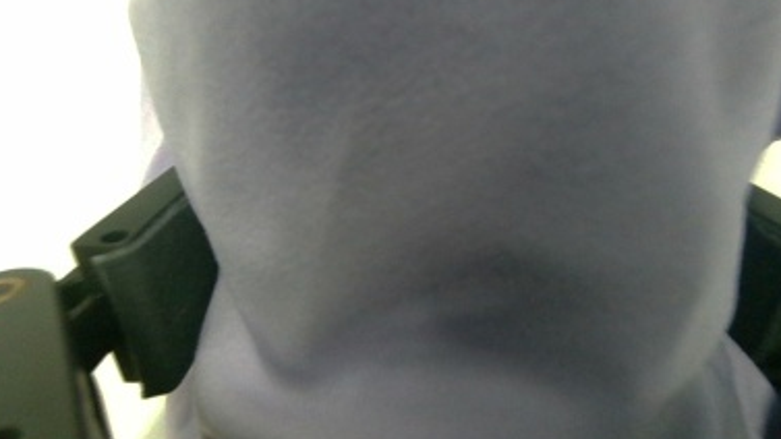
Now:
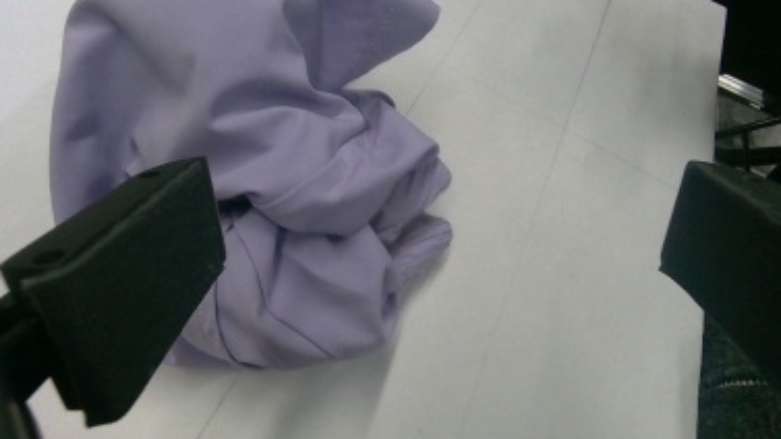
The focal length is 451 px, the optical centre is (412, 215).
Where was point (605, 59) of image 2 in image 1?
out of view
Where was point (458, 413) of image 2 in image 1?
out of view
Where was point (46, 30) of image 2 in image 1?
out of view
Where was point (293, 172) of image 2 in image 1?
out of view
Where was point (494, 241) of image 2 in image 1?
out of view
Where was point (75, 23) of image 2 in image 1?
out of view
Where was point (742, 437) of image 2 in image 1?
out of view
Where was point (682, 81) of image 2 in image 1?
out of view
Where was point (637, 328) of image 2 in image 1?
out of view
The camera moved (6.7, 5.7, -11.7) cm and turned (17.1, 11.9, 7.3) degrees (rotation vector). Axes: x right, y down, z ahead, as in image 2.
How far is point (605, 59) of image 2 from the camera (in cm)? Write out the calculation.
In image 1: out of view, so can't triangulate
Depth ≈ 34.3 cm
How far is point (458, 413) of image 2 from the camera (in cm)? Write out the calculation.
In image 1: out of view, so can't triangulate
Depth ≈ 19.3 cm
